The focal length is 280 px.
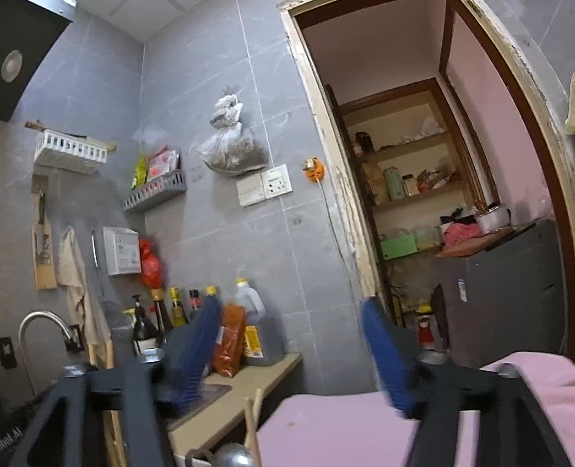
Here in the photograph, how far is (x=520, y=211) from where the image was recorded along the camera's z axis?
3.765 ft

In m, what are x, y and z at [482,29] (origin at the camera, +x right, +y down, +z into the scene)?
(0.701, -0.723, 0.618)

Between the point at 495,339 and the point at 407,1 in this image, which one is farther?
the point at 407,1

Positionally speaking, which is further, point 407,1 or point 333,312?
point 407,1

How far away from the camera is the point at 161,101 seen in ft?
3.396

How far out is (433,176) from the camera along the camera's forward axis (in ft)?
5.986

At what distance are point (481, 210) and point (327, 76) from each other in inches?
59.73

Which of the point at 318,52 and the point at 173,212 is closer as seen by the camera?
the point at 173,212

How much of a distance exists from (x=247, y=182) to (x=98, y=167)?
0.520 meters

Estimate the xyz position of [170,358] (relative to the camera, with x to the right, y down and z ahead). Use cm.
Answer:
(-4.0, 4.3, 8.3)

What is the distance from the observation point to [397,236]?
1.895 metres

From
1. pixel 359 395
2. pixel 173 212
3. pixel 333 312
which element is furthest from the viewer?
pixel 173 212

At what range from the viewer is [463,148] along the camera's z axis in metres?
1.634

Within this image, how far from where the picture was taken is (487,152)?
1.392m

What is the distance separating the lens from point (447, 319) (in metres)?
1.324

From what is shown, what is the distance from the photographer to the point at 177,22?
106.1cm

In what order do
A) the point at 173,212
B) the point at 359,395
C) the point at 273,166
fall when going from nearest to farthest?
1. the point at 359,395
2. the point at 273,166
3. the point at 173,212

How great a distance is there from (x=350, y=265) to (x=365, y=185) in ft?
4.496

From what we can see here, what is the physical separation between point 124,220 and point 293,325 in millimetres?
711

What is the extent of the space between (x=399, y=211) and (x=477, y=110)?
3.045 feet

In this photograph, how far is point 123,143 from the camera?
97.9 centimetres

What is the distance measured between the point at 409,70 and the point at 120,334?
2.416 m

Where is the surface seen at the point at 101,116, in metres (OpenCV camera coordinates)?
(-0.746, -0.463, 0.875)
